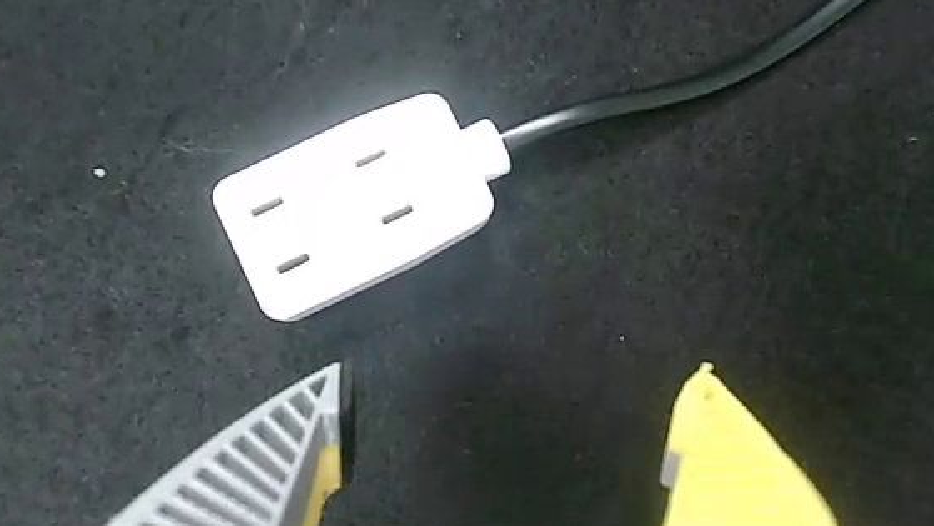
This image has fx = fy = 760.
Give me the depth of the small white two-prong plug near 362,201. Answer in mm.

143 millimeters

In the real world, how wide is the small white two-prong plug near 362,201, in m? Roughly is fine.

0.03 meters

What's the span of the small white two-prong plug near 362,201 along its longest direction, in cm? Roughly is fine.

6 centimeters

